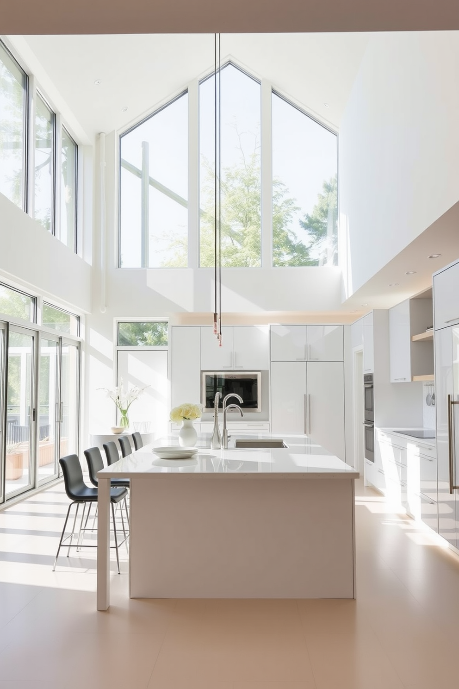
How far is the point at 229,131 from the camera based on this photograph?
9047mm

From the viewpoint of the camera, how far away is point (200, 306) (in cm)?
866

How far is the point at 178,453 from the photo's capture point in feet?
12.0

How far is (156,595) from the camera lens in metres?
3.37

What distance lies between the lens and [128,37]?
7121mm

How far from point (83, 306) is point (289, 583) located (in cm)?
580

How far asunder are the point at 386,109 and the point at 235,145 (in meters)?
3.88

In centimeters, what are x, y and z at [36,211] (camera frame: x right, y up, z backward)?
(-229, 157, -686)

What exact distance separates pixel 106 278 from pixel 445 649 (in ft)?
23.3

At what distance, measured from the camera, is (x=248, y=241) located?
8.91 metres

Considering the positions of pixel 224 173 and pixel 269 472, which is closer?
pixel 269 472

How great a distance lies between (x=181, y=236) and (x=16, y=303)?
3.29 metres

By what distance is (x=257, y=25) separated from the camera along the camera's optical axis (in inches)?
86.8

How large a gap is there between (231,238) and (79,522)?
503 cm

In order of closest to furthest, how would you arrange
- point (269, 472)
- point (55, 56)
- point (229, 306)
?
point (269, 472) < point (55, 56) < point (229, 306)

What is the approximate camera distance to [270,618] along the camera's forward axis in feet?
10.0

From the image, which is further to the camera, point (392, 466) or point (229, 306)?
point (229, 306)

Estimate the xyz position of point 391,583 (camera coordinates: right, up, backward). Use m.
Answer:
(1.02, -1.51, -3.65)

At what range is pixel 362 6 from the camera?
2.09 m

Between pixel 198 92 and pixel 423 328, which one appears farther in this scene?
pixel 198 92

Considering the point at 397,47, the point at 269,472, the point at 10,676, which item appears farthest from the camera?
the point at 397,47

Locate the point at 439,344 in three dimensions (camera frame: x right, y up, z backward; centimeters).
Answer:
(166, 0, -458)

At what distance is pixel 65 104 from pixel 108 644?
6.74 m
